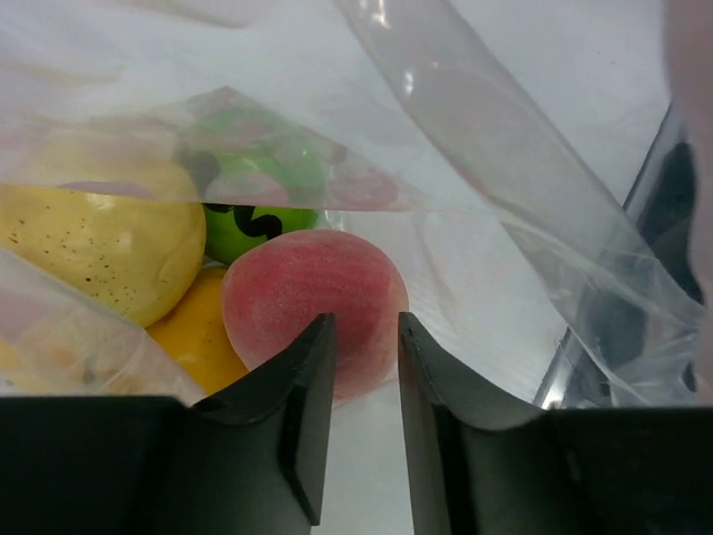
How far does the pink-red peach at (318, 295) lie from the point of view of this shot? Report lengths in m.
0.162 m
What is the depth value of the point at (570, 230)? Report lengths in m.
0.280 m
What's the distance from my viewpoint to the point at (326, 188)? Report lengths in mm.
277 mm
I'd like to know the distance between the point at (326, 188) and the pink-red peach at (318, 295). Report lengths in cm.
13.0 cm
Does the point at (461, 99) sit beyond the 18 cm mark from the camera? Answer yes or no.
Yes
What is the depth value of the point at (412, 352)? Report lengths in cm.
10.8 cm
